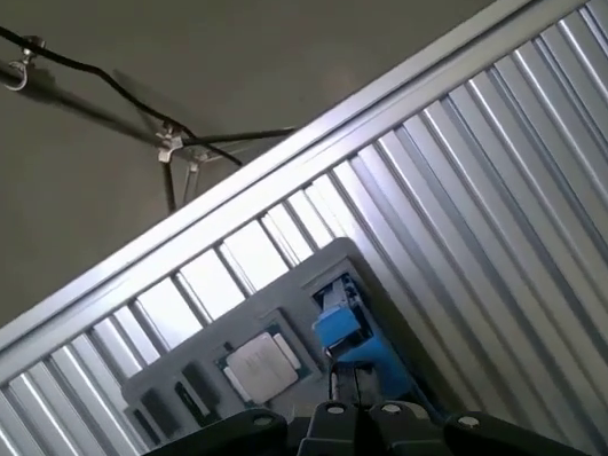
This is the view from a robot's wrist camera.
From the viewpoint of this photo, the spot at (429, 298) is 13in away.
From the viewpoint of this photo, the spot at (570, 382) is 13in away.
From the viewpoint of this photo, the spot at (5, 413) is 14in away.
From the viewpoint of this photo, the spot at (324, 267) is 13in away.
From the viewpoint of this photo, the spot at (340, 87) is 45in away.
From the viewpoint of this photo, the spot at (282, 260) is 13in away.
